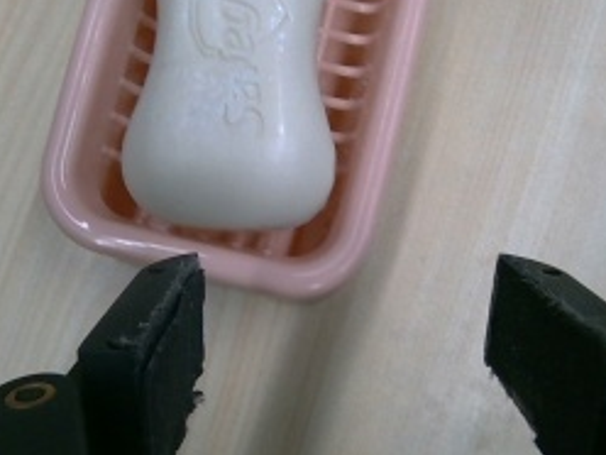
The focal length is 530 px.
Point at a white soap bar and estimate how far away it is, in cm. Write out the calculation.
Position in the image: (226, 155)
Opposite edges: (141, 96), (319, 98)
Apparent size = √((319 − 141)² + (98 − 96)²) = 178 px
Actual size ≈ 4.1 cm
Depth = focal length × actual size ÷ apparent size = 530 × 4.1 ÷ 178 = 12.2 cm
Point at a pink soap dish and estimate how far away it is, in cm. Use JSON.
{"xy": [294, 262], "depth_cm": 13.0}
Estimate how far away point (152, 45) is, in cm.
15.3
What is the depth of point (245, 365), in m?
0.16
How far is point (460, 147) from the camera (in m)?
0.17
